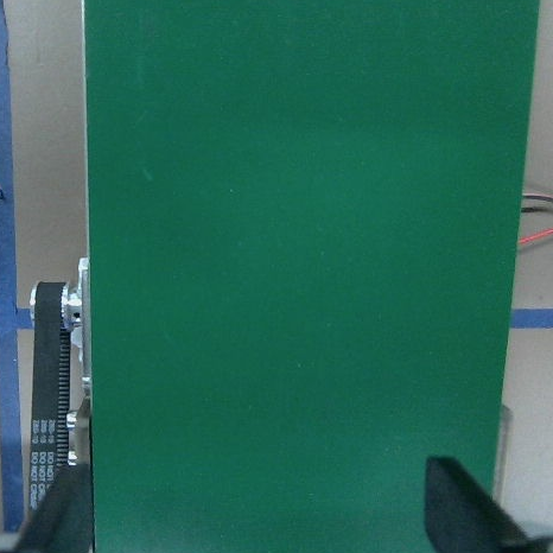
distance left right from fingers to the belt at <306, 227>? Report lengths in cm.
Something like 2.0 centimetres right.
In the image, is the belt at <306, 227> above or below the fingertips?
The belt at <306, 227> appears above the fingertips in the image.
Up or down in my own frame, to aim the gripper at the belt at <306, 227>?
The gripper should go up.
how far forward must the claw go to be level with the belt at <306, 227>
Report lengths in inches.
1.5 inches along the approach axis.
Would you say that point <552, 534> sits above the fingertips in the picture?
No.
